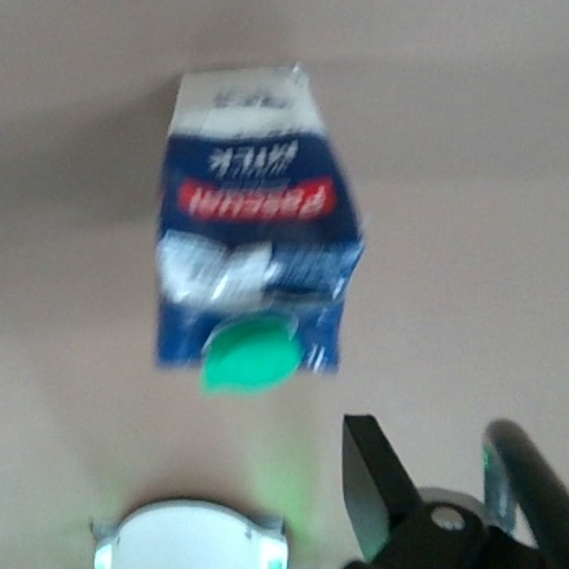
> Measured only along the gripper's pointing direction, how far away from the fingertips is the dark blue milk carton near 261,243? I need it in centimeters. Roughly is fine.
I'd say 5 cm.
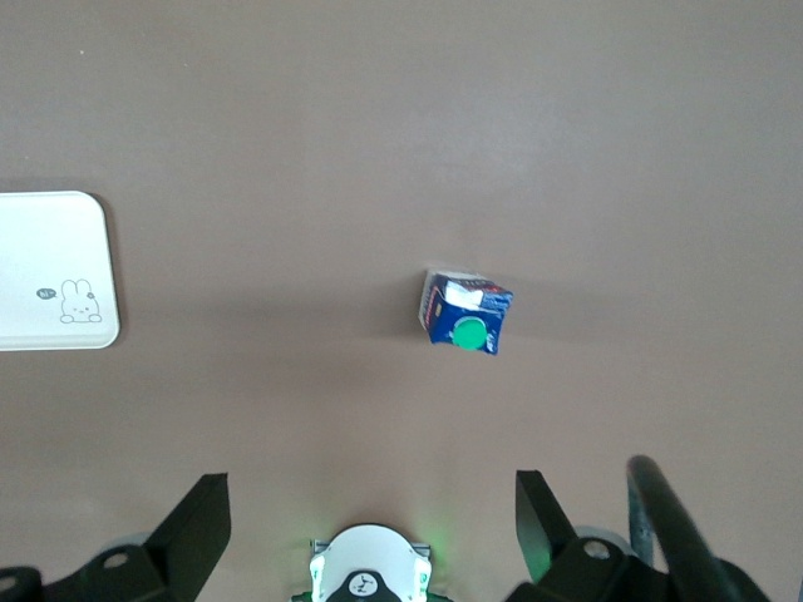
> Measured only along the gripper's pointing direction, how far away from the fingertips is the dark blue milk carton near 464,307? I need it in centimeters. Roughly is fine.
I'd say 31 cm.
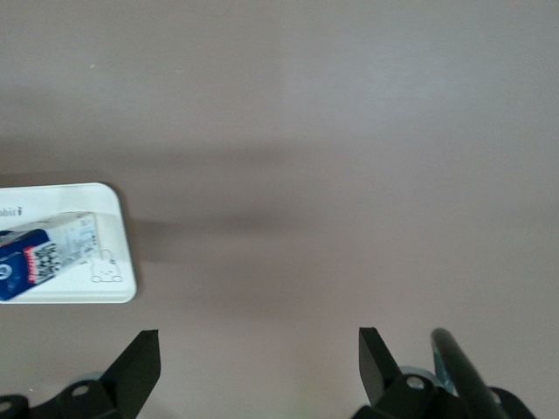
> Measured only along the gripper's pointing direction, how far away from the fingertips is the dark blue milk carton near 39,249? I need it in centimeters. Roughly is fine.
I'd say 30 cm.
